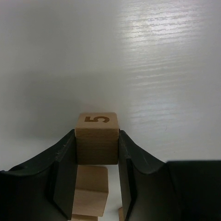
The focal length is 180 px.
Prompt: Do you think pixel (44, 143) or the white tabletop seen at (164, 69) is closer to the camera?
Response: white tabletop seen at (164, 69)

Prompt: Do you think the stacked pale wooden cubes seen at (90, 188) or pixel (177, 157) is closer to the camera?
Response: stacked pale wooden cubes seen at (90, 188)

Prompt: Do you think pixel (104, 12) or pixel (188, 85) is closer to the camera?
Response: pixel (104, 12)

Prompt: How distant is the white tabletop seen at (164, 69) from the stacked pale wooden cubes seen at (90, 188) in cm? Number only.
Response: 10.9

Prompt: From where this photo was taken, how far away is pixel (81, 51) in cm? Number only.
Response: 12.7

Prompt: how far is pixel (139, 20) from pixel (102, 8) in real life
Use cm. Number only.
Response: 2.6

